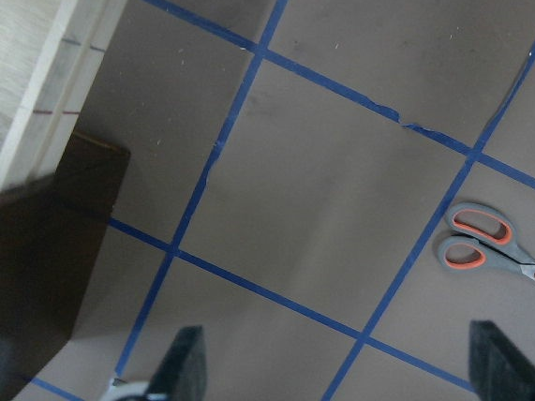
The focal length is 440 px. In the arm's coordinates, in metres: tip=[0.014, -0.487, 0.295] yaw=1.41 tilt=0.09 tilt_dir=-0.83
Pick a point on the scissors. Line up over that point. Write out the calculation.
Scissors: at (490, 246)
Where the gripper would land: (331, 182)
Offset right in the picture ≈ 0.167 m
Offset up in the picture ≈ -0.071 m
Picture right, in the arm's axes = (cos(yaw), sin(yaw)) = (cos(1.41), sin(1.41)) = (0.160, 0.987)
Picture up, in the arm's axes = (-sin(yaw), cos(yaw)) = (-0.987, 0.160)
Move = offset right × picture right + offset up × picture up = 0.167 × (0.160, 0.987) + (-0.071) × (-0.987, 0.160) = (0.097, 0.153) m
New position = tip + move = (0.014, -0.487) + (0.097, 0.153) = (0.111, -0.334) m
Length of the move = √(0.097² + 0.153²) = 0.181 m
Lined up to begin with (within 0.02 m)? 0.181 ≥ 0.02, so no
